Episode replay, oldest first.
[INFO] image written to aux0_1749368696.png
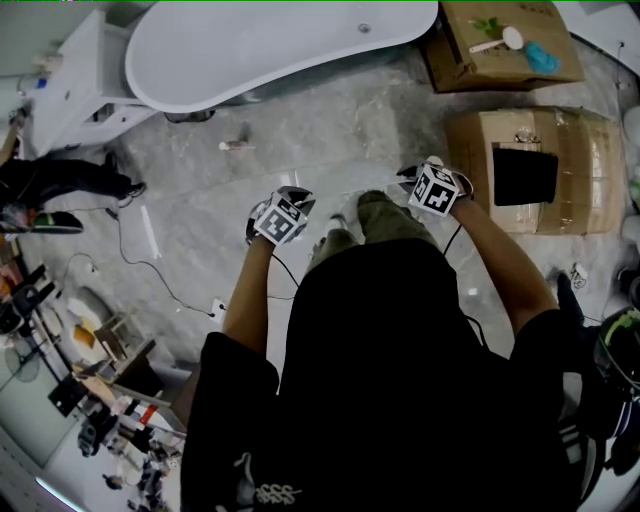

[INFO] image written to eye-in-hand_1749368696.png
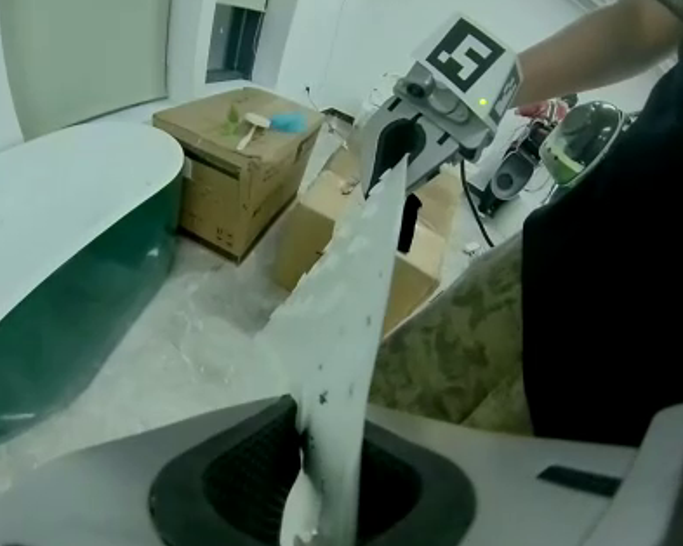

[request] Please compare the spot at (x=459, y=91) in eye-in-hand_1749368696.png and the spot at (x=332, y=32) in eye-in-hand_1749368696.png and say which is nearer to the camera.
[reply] The spot at (x=459, y=91) in eye-in-hand_1749368696.png is nearer the lens.
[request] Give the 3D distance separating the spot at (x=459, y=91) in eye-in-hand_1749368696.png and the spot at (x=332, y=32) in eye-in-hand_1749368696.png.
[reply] Around 124 in.
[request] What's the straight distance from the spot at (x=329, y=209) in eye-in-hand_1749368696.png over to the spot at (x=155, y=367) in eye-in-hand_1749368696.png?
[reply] About 34 in, straight-line.
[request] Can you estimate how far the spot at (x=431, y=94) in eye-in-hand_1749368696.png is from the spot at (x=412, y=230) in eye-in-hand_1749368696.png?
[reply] I get 35 in.
